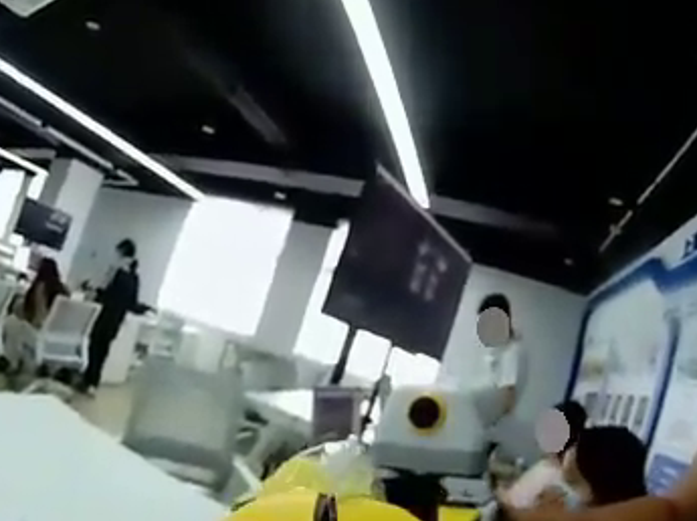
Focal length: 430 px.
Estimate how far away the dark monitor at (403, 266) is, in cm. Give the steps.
True span ≈ 33.2 cm
Edge pixels: (379, 334), (423, 211)
Span in pixels = √((423 - 379)² + (334 - 211)²) = 131 px
Distance = focal length × true span / span in pixels = 430 × 33.2 / 131 = 109.0 cm
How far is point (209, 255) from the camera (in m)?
5.53
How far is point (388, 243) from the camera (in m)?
0.97
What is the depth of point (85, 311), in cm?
277.8
